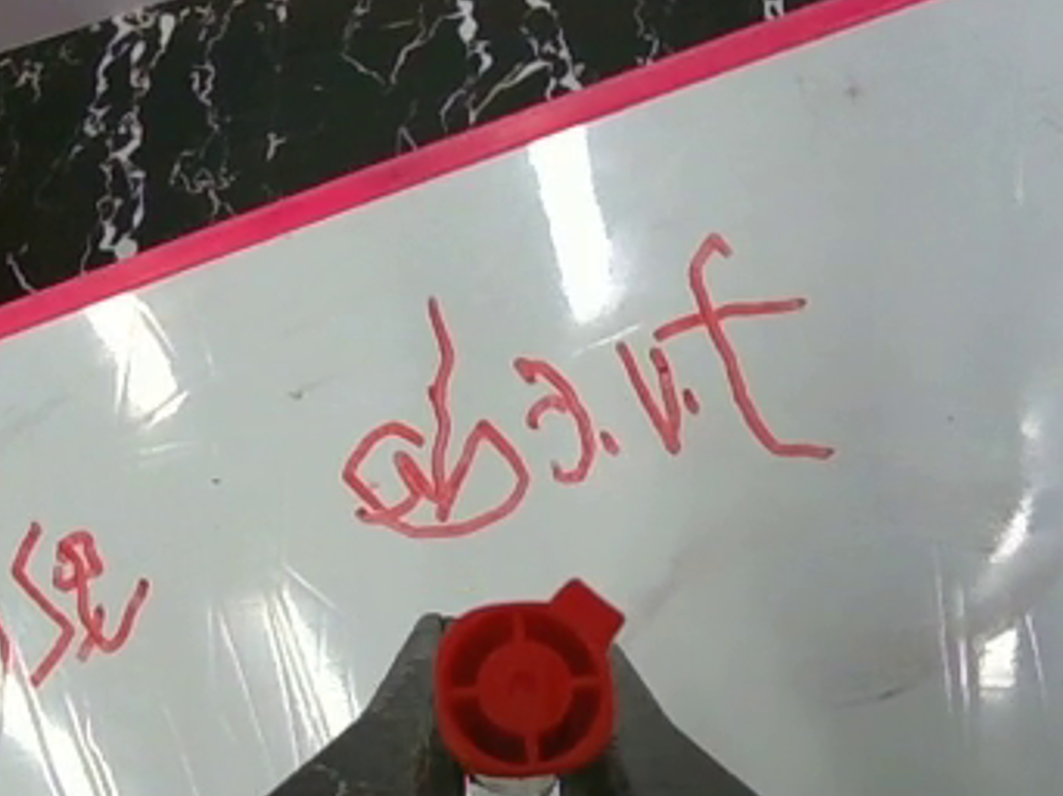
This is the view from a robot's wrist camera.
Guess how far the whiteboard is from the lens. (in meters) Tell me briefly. Roughly 0.218 metres.
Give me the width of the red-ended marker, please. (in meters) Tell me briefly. Looks like 0.015 metres.
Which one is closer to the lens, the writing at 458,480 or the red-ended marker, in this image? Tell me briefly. The red-ended marker, it seems.
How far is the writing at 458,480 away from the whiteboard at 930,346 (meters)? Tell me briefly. About 0.090 metres.
